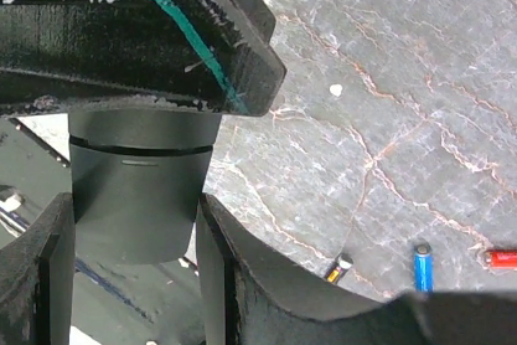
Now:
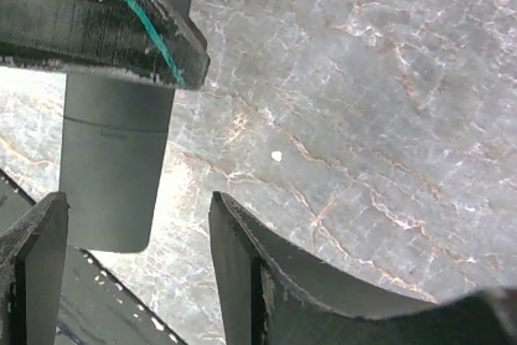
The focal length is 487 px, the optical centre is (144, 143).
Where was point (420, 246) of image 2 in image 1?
[486, 189]
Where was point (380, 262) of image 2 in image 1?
[436, 205]
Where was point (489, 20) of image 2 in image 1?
out of view
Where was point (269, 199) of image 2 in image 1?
[320, 138]
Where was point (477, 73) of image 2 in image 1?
out of view
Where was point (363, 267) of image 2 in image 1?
[417, 209]
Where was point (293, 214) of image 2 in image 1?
[346, 154]
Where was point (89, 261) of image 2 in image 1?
hidden
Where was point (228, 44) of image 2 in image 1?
out of view
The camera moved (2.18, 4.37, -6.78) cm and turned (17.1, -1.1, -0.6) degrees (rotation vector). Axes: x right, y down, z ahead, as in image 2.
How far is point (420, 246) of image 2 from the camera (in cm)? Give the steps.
Match in image 1: (486, 189)
Lens distortion: too large to triangulate
Depth by eye ~ 34.0 cm
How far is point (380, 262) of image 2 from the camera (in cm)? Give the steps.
Match in image 1: (436, 205)
Lens distortion: small
Without the rotation = (436, 205) rotated by (-17.1, 1.1, 0.6) degrees = (475, 369)
Shift in y = 369 - 262 = 107 px
Pixels from centre = 369 - 143 = 226 px
Depth = (focal length * move down - pixels from centre * move ahead) / shift = (487 * 4.37 - 226 * (-6.78)) / 107 = (2128.19 - (-1532.28)) / 107 = 3660.47 / 107 = 34.2 cm
